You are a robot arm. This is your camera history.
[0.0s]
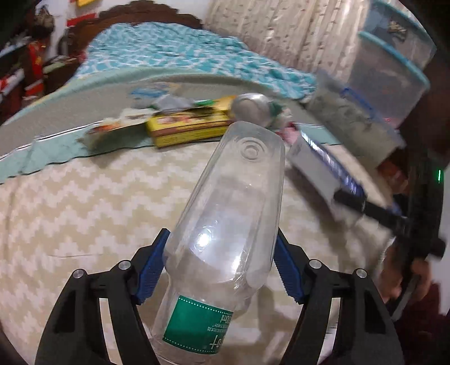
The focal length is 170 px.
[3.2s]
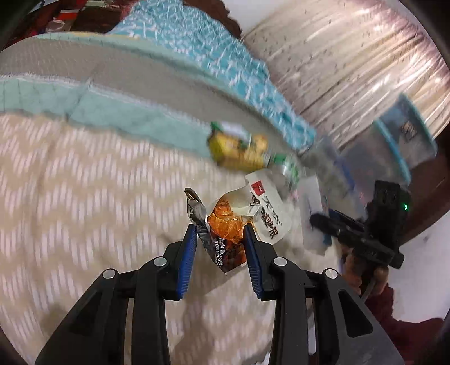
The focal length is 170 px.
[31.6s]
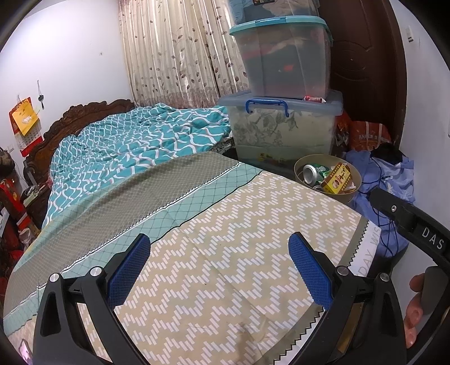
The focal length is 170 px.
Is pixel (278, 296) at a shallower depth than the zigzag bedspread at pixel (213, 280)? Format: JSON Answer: {"estimate": true}
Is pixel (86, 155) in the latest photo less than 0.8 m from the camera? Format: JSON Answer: {"estimate": false}
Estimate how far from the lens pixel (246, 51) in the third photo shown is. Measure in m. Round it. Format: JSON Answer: {"estimate_m": 0.49}
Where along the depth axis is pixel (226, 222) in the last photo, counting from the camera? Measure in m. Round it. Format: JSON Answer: {"estimate_m": 0.33}
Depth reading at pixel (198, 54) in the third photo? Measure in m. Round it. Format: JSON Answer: {"estimate_m": 1.17}
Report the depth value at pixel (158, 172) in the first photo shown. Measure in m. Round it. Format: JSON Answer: {"estimate_m": 0.19}
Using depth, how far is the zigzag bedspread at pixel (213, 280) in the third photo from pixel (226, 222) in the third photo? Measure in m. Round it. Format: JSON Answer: {"estimate_m": 0.13}
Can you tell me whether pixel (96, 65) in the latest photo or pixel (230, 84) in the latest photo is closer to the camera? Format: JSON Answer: {"estimate": "pixel (230, 84) in the latest photo"}
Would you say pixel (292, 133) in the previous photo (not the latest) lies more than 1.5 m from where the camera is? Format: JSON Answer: {"estimate": false}
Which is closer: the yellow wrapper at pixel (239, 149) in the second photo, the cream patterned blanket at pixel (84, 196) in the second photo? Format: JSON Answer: {"estimate": "cream patterned blanket"}
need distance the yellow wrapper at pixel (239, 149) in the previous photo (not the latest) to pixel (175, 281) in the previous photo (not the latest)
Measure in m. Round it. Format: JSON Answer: {"estimate_m": 0.25}
